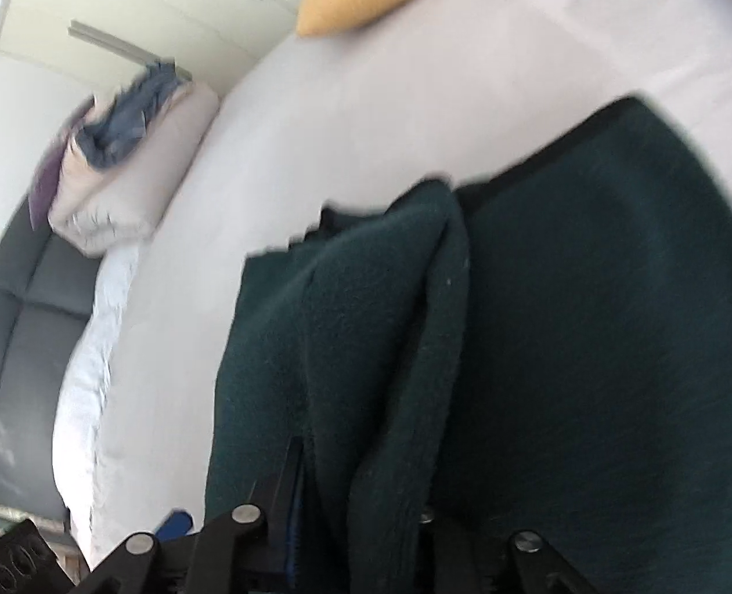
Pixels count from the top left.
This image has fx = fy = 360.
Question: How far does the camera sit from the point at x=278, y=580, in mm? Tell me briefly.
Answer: 55 mm, roughly.

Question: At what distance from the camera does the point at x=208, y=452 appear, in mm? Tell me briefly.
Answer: Somewhere near 276 mm.

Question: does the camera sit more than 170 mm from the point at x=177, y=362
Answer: Yep

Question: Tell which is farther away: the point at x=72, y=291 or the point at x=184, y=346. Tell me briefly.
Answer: The point at x=72, y=291, by depth.

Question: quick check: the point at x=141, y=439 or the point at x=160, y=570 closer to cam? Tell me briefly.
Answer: The point at x=160, y=570 is closest.

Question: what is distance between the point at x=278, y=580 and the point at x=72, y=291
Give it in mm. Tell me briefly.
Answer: 1557 mm or so.

